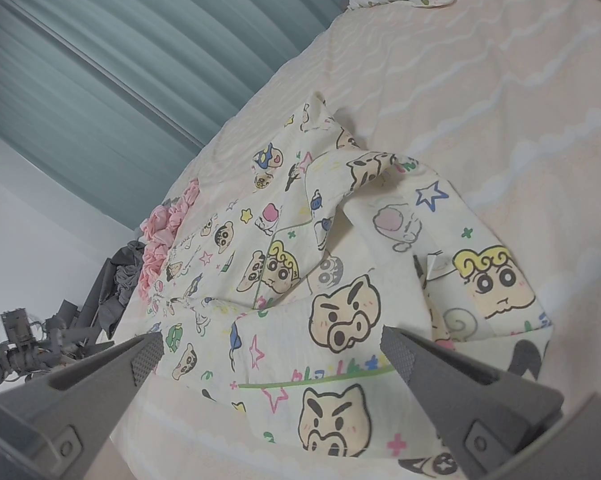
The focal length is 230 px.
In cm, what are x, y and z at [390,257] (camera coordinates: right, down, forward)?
(5.6, 1.1, 14.1)

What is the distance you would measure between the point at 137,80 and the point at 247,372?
1822mm

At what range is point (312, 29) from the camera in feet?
3.311

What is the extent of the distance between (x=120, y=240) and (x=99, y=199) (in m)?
0.533

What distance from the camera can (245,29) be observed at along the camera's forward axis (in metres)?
0.971

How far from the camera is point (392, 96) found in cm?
24.4

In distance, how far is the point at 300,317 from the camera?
6.09 inches

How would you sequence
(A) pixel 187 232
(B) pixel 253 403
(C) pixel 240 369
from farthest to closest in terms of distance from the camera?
1. (A) pixel 187 232
2. (C) pixel 240 369
3. (B) pixel 253 403

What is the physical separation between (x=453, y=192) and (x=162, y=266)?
0.656 meters

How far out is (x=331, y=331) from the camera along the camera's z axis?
135 mm

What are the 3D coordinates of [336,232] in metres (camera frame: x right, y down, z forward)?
(0.032, -0.006, 0.209)

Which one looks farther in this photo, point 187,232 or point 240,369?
point 187,232

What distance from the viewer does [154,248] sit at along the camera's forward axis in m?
0.600

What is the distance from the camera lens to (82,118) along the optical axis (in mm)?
1174

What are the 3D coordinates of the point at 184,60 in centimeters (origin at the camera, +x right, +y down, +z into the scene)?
(-68.8, -110.9, 106.0)

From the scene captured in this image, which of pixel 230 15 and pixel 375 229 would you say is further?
pixel 230 15

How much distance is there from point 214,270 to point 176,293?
0.119 metres

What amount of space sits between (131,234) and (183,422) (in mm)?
2780

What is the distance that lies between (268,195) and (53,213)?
9.231ft

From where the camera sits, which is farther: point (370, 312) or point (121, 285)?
point (121, 285)

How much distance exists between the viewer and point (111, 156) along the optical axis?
1.489 metres

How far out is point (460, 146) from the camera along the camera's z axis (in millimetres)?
159

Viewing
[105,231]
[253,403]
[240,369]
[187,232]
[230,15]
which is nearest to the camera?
[253,403]
